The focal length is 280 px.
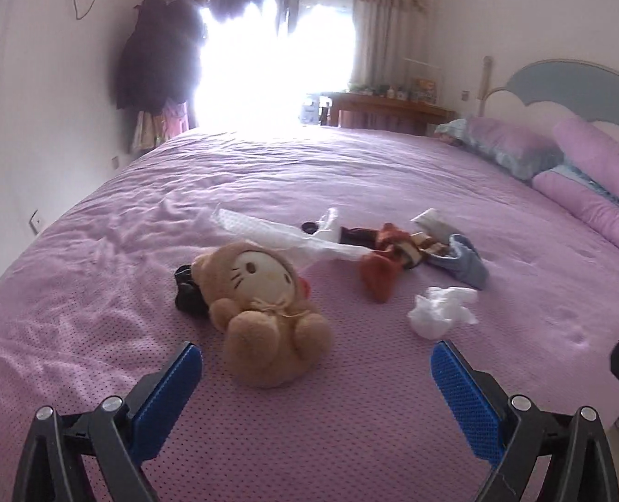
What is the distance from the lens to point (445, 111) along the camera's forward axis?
1984 mm

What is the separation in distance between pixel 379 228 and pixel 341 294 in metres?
0.163

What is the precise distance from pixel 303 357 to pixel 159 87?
2.217 meters

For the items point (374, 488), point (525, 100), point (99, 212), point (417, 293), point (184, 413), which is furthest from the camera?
point (525, 100)

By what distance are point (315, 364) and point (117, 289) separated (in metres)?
0.224

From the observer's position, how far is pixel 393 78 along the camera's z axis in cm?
220.9

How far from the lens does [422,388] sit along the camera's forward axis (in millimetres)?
185

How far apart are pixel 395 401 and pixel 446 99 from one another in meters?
2.638

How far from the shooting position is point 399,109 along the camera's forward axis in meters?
2.028

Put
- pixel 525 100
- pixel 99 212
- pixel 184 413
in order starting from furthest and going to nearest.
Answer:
1. pixel 525 100
2. pixel 99 212
3. pixel 184 413

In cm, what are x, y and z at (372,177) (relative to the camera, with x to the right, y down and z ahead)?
(14.8, -17.5, 64.3)

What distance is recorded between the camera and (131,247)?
0.323m

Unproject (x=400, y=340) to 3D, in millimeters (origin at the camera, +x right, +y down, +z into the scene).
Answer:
(79, 77, 227)

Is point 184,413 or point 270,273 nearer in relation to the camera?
point 184,413

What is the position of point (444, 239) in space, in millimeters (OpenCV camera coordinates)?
(194, -18, 377)

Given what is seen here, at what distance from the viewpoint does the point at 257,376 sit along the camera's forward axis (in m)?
0.169

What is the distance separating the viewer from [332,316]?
0.825 feet

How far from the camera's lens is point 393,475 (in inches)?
5.10

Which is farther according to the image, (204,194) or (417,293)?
(204,194)

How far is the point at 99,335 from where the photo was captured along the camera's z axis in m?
0.200

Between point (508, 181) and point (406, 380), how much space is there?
3.526 ft

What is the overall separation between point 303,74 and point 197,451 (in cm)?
279.4

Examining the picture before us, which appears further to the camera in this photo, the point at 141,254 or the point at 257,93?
the point at 257,93
